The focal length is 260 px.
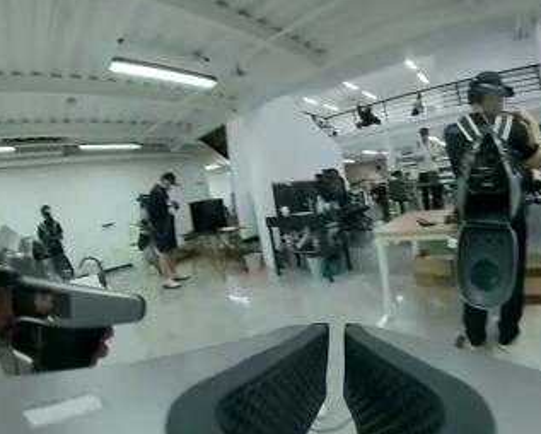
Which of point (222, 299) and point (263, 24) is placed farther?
point (222, 299)

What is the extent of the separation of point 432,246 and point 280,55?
9.994ft

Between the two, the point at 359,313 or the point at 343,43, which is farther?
the point at 343,43

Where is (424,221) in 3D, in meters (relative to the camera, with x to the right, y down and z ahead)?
(1.201, 0.048, 1.796)

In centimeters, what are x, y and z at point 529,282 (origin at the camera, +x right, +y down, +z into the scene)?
(215.2, 63.0, 147.1)

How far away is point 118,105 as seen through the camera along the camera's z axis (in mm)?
3845

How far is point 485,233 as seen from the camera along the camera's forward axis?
1054mm

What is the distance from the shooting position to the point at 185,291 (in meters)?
3.879

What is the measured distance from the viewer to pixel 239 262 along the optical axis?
4969 millimetres

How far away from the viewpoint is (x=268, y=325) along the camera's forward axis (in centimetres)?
238.1

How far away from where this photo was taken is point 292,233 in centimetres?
402.0

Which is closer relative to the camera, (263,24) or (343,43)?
(263,24)

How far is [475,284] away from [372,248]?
213.0 cm

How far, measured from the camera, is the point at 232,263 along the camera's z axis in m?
5.021

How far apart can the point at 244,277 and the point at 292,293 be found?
3.819ft

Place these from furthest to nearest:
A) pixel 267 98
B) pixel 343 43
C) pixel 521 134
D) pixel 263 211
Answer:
1. pixel 263 211
2. pixel 267 98
3. pixel 343 43
4. pixel 521 134

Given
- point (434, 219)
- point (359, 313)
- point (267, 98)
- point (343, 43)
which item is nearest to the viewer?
point (434, 219)

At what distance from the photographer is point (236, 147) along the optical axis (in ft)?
16.143

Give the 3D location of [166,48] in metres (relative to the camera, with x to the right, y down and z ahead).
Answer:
(-1.264, -1.838, 2.614)

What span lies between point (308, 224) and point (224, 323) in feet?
4.943

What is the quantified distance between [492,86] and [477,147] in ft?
1.341

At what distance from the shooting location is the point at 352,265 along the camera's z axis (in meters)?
3.416

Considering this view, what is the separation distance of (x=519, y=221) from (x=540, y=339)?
90.2 centimetres
